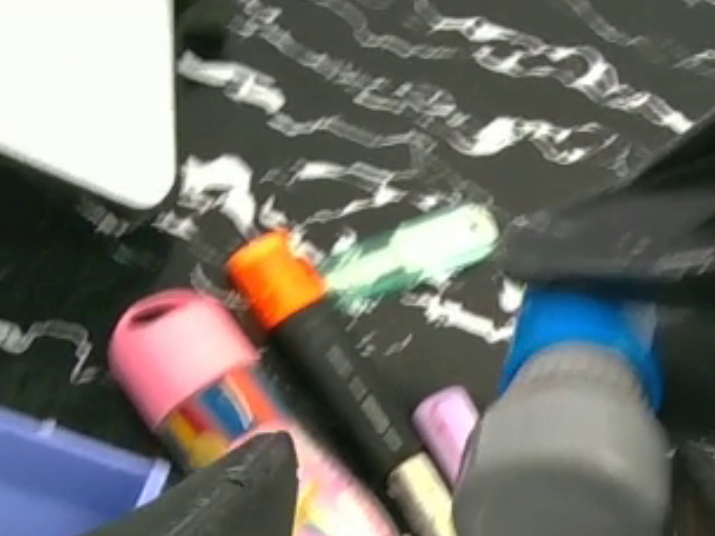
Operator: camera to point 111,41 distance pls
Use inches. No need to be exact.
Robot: 14 inches
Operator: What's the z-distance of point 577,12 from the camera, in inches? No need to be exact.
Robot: 20 inches
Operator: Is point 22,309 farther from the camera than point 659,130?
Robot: no
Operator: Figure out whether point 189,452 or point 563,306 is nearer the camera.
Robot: point 563,306
